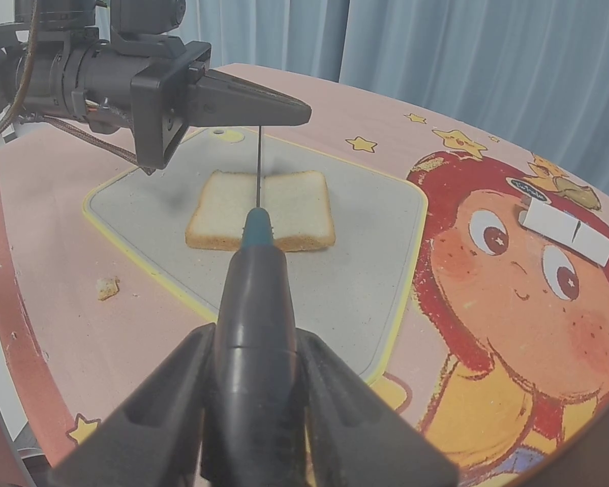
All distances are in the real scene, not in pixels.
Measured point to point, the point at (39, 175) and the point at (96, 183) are 9 centimetres apart.
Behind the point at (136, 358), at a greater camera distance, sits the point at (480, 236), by 10 centimetres.
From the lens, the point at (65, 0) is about 7 centimetres away.
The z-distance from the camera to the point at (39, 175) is 19 centimetres.
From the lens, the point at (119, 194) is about 19 centimetres away.
